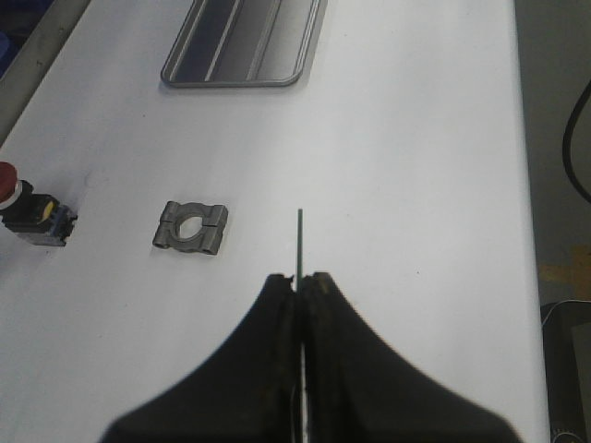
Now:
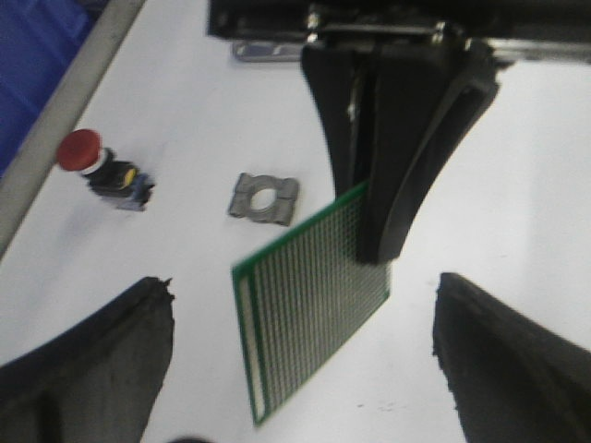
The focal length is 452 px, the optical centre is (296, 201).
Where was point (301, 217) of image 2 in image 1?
[229, 244]
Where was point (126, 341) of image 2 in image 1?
on the gripper
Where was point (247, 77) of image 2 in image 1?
[177, 104]
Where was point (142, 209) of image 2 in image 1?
[63, 243]
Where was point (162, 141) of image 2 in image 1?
[86, 171]
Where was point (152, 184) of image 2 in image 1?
[75, 216]
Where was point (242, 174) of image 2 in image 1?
[169, 203]
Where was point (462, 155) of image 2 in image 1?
[384, 178]
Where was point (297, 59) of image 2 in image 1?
[228, 86]
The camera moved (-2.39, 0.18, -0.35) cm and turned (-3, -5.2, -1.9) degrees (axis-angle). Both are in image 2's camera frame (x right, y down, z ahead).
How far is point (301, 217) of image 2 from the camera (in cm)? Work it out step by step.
Same point in image 1: (229, 244)
Lens distortion: small
Corrected for the turn = (229, 244) rotated by (3, 5.2, 1.9) degrees = (270, 218)
Disparity in x = 270 - 301 = -31 px
Pixels from centre = 270 - 296 = -26 px
Depth = (focal length × move right - pixels from centre × move ahead) / disparity = (452 × (-2.39) - (-26) × (-0.35)) / (-31) = (-1080.28 - 9.1) / (-31) = -1089.38 / (-31) = 35.1 cm
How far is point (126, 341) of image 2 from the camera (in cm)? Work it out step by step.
Same point in image 1: it moves with the camera, so can't triangulate
Depth ≈ 8.9 cm
